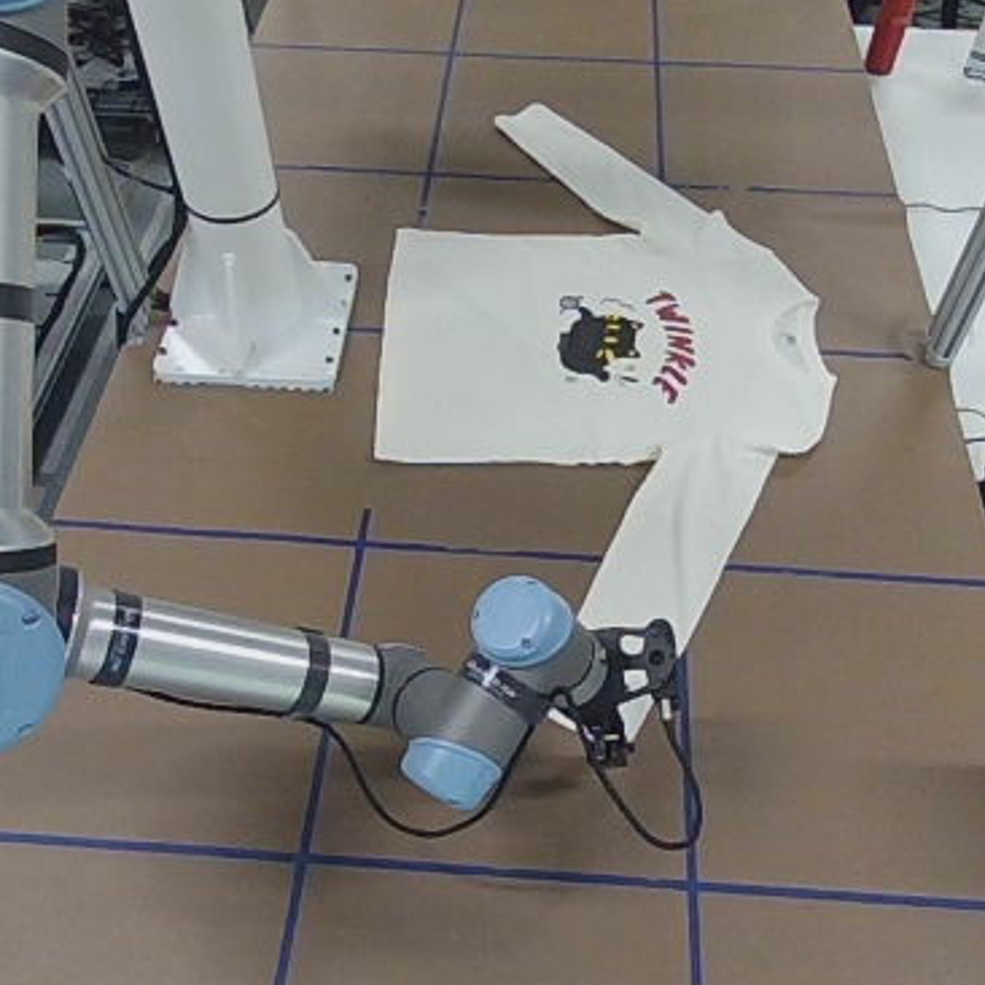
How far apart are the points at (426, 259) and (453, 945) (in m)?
1.054
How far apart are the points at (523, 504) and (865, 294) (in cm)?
68.2
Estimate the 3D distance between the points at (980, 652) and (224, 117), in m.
1.084
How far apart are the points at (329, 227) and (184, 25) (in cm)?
56.3
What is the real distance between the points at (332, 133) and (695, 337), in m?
0.799
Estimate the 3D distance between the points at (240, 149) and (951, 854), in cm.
113.2
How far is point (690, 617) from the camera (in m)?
1.195
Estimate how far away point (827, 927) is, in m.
0.983
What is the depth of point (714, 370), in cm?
143.4
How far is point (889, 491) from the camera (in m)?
1.309
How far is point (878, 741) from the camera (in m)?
1.103
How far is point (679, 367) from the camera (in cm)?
144.2
